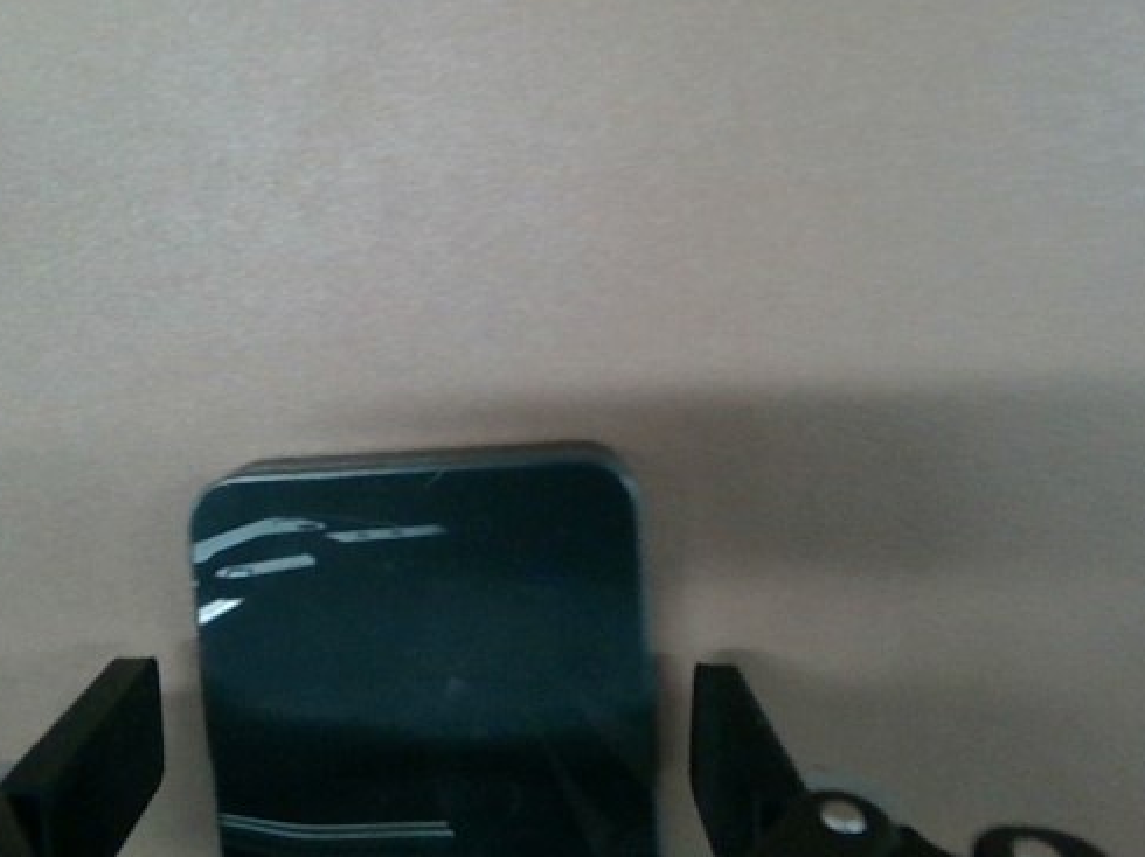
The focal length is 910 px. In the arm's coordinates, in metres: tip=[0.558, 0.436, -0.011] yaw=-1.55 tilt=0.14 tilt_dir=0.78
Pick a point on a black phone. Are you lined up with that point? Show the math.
Black phone: at (421, 655)
Going straight down, the gripper lands at: (434, 685)
Offset right in the picture ~ 0.002 m
Offset up in the picture ~ 0.013 m
Picture right, in the arm's axes = (cos(yaw), sin(yaw)) = (cos(-1.55), sin(-1.55)) = (0.021, -1.000)
Picture up, in the arm's axes = (-sin(yaw), cos(yaw)) = (1.000, 0.021)
Move = offset right * picture right + offset up * picture up = 0.002 * (0.021, -1.000) + 0.013 * (1.000, 0.021) = (0.013, -0.002) m
New position = tip + move = (0.558, 0.436) + (0.013, -0.002) = (0.571, 0.434) m
Length of the move = sqrt(0.013**2 + (-0.002)**2) = 0.013 m
Lined up (within 0.02 m)? 0.013 < 0.02, so yes
